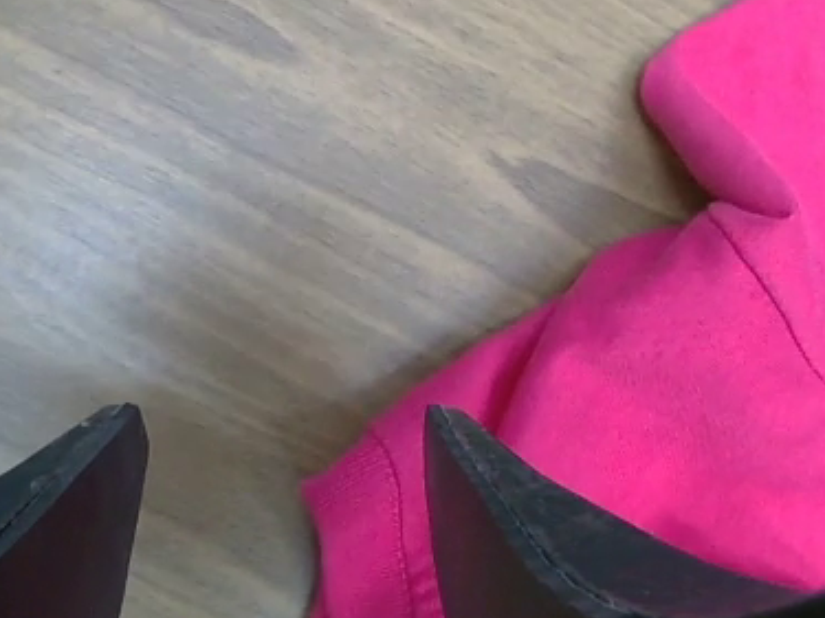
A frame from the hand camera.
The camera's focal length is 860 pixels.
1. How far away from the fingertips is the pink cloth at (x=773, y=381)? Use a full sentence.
The straight-line distance between the gripper tips and the pink cloth at (x=773, y=381) is 108 mm.
